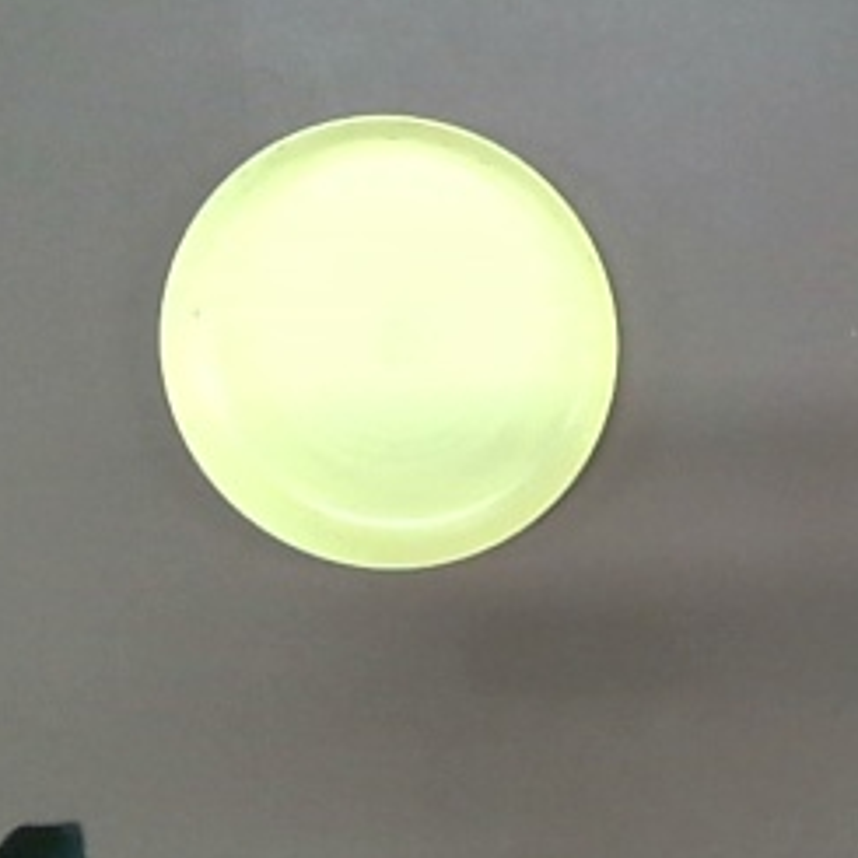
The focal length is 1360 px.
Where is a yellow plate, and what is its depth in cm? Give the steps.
Position in the image: (386, 327)
Edges: (162, 341), (614, 341)
Size in the image = 614 - 162 = 452 px
True size ≈ 18.6 cm
Depth = focal length · true size / size in the image = 1360 · 18.6 / 452 = 56.0 cm
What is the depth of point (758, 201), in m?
0.560
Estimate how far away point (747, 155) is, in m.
0.557
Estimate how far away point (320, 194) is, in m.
0.556
